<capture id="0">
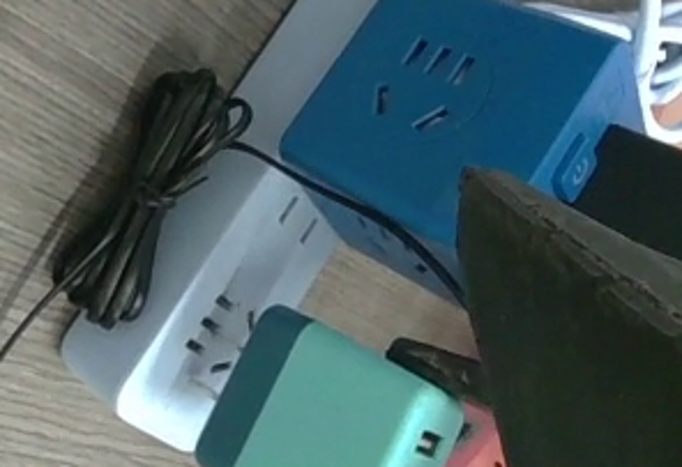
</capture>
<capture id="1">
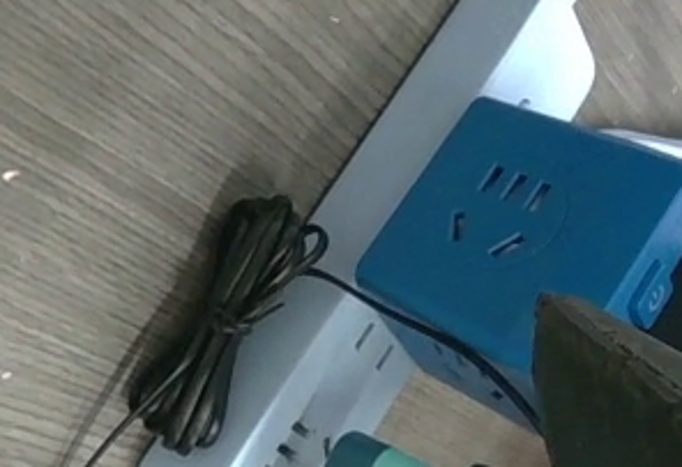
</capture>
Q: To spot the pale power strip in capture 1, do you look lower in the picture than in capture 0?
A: yes
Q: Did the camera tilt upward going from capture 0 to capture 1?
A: yes
